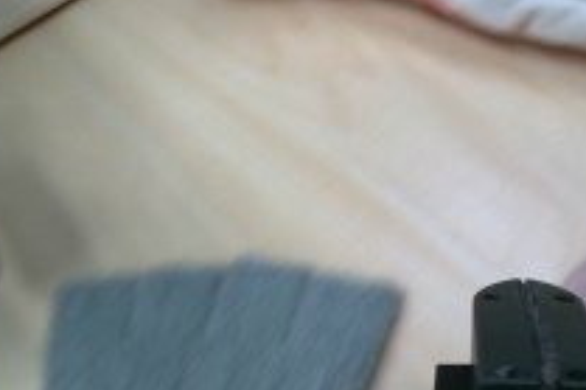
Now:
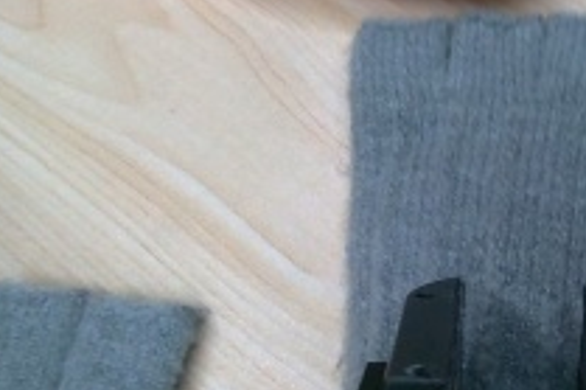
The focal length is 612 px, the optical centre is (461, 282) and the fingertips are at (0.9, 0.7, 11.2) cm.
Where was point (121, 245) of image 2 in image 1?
[335, 235]
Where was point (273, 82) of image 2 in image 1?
[460, 120]
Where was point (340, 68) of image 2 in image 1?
[516, 113]
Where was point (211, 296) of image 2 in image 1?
[410, 278]
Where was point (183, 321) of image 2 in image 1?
[389, 295]
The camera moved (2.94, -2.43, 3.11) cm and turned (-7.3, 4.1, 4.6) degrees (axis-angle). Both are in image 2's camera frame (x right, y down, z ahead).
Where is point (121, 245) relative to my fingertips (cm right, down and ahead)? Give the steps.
In image 1: (335, 235)
Lens distortion: small
Corrected for the turn = (335, 235) rotated by (7.3, -4.1, -4.6) degrees = (279, 166)
Shift in x = 279 - 121 = 158 px
Pixels from centre = 279 - 461 = -182 px
Depth = (focal length × move right - pixels from centre × move ahead) / shift = (612 × 2.94 - (-182) × 3.11) / 158 = (1799.28 - (-566.02)) / 158 = 2365.3 / 158 = 15.0 cm
Right of the camera = (x - centre x) × depth / focal length = (121 - 461) × 15.0 / 612 = -8.3 cm
Down from the camera = (y - centre y) × depth / focal length = (245 - 282) × 15.0 / 612 = -0.9 cm
From the fingertips = (right, down, depth) - fingertips = (-8.3, -0.9, 15.0) - (0.9, 0.7, 11.2) = (-9.2, -1.6, 3.8) cm
Between the fingers? no
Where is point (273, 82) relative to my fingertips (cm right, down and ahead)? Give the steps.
In image 1: (460, 120)
Lens distortion: small
Corrected for the turn = (460, 120) rotated by (7.3, -4.1, -4.6) degrees = (398, 35)
Shift in x = 398 - 273 = 125 px
Pixels from centre = 398 - 461 = -63 px
Depth = (focal length × move right - pixels from centre × move ahead) / shift = (612 × 2.94 - (-63) × 3.11) / 125 = (1799.28 - (-195.93)) / 125 = 1995.21 / 125 = 16.0 cm
Right of the camera = (x - centre x) × depth / focal length = (273 - 461) × 16.0 / 612 = -4.9 cm
Down from the camera = (y - centre y) × depth / focal length = (82 - 282) × 16.0 / 612 = -5.2 cm
From the fingertips = (right, down, depth) - fingertips = (-4.9, -5.2, 16.0) - (0.9, 0.7, 11.2) = (-5.8, -5.9, 4.8) cm
Between the fingers? no
